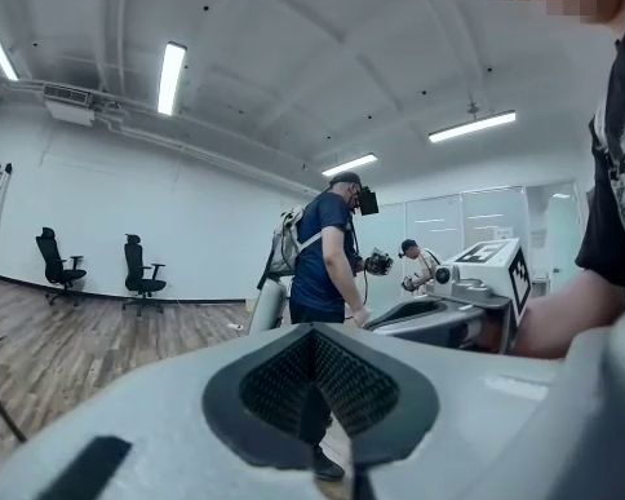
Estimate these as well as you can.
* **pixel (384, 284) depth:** 3.96 meters
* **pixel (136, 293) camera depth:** 2.60 meters
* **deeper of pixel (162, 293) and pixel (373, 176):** pixel (373, 176)
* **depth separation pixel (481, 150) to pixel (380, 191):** 1.61 meters
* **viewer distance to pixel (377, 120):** 3.22 meters
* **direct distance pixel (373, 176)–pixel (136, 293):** 5.56 meters
